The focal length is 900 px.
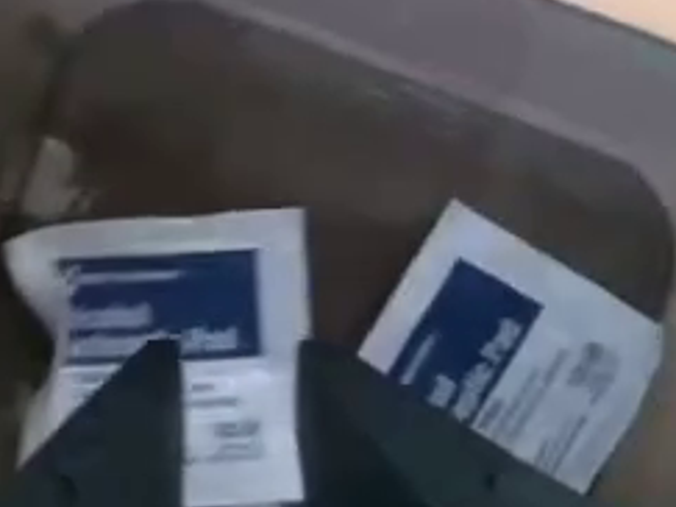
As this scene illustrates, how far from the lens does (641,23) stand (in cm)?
16.9

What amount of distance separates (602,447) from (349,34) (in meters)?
0.084

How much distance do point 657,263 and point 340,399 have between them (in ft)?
0.333

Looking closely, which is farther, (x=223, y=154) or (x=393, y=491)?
(x=223, y=154)

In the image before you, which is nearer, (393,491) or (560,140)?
(393,491)

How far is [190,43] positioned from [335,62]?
25mm

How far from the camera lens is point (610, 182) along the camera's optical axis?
170mm

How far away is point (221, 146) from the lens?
15.5 centimetres

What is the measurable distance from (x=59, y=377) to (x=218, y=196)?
41 mm

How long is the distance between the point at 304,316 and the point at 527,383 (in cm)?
4.0

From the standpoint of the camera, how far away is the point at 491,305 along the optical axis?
0.538ft

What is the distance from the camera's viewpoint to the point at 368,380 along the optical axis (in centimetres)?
9.4

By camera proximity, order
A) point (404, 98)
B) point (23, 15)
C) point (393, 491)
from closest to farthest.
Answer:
point (393, 491) → point (23, 15) → point (404, 98)

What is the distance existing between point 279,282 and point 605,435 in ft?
0.205

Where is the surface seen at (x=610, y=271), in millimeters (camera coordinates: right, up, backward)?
(47, -3, -171)

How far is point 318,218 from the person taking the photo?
0.522ft

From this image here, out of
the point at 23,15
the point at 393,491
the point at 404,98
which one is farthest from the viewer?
the point at 404,98

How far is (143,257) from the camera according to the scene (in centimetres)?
15.0

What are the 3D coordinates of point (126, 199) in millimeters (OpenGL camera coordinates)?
(-37, 9, -151)

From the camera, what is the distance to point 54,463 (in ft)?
0.227

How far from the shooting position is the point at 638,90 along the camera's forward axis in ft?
0.558

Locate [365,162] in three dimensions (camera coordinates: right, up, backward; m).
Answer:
(0.004, 0.016, -0.160)
